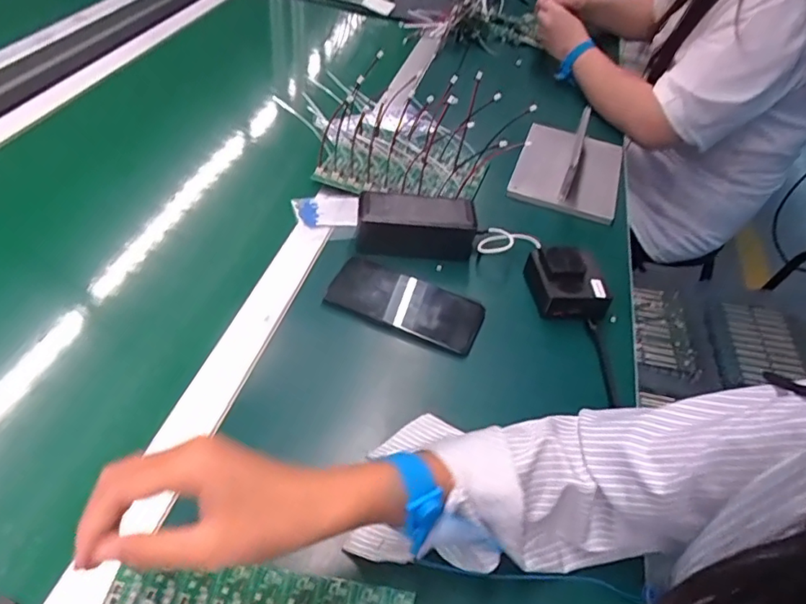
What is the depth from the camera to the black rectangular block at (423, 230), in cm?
62.9
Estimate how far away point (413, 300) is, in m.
0.574
